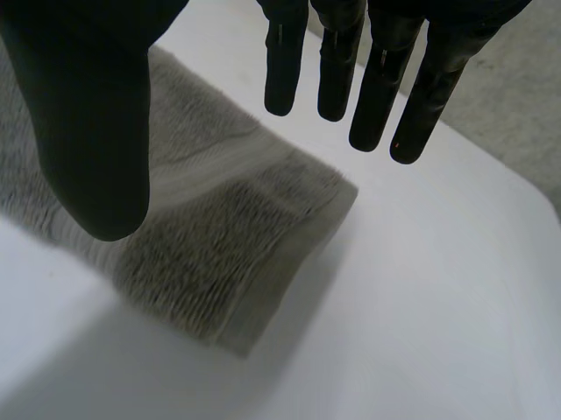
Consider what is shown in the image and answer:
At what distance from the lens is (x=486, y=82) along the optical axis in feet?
1.861

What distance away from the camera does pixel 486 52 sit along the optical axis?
54.9 cm

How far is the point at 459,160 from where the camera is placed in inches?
19.94

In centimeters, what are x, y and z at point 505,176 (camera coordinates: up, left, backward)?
(4.9, -36.5, -54.8)

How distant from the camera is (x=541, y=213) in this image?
51.5cm

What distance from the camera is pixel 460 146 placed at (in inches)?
21.47

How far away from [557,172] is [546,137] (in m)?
0.065

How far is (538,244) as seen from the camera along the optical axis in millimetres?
448

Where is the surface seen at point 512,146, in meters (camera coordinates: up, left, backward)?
(0.105, -0.408, -0.594)

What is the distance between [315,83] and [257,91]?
99mm

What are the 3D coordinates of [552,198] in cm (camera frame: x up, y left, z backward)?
(1.6, -48.0, -59.6)

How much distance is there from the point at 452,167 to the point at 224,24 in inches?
14.42

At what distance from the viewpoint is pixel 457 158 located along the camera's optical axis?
1.661 ft

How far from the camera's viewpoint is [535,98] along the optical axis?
21.65 inches

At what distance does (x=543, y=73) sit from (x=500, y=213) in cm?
25.6

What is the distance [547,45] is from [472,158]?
0.197 meters

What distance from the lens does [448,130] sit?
57.1 centimetres
